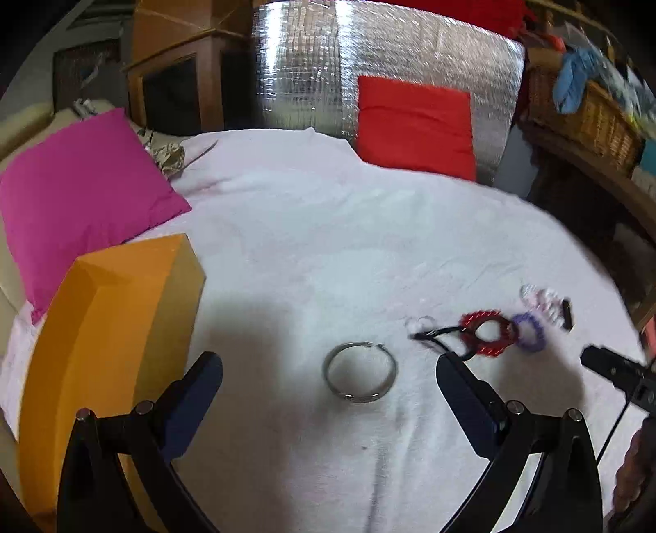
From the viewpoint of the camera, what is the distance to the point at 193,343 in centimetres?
21.0

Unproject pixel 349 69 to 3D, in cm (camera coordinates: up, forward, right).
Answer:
(75.7, 65.4, 7.8)

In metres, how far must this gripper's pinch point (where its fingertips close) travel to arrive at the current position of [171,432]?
0.088

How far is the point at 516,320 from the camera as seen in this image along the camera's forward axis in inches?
9.11

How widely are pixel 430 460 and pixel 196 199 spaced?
22.30 inches

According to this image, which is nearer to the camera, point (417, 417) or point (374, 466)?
point (374, 466)

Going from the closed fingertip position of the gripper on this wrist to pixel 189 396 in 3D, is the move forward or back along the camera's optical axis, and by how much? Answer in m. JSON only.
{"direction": "back", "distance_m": 0.057}

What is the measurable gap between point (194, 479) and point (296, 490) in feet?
0.252

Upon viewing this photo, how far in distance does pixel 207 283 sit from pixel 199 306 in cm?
3.4

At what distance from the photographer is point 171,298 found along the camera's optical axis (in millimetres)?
188

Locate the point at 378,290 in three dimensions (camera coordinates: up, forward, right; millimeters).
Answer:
(-9, 266, 55)

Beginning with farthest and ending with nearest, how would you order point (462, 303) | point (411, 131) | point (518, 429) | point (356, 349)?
point (411, 131) → point (462, 303) → point (356, 349) → point (518, 429)

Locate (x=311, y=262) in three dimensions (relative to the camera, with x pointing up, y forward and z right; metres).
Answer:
(0.024, 0.297, -0.018)

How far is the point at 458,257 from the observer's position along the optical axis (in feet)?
1.018

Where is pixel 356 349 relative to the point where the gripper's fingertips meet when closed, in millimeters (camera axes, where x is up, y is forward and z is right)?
(-24, 87, 26)

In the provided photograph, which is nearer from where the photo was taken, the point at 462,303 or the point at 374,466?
the point at 374,466

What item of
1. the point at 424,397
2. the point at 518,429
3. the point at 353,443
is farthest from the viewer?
the point at 424,397

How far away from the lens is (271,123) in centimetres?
84.7

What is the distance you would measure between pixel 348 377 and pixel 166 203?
435 mm

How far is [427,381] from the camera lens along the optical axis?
0.191 meters

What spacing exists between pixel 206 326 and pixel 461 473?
0.855ft

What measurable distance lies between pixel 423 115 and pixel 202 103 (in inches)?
28.72

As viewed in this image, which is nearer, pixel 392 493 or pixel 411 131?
pixel 392 493

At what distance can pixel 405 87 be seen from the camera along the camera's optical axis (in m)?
0.636

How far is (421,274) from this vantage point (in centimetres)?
28.3

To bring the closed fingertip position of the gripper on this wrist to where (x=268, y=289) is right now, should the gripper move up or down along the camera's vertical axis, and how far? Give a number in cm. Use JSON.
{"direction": "up", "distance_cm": 2.7}

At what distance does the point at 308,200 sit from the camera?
42.6 centimetres
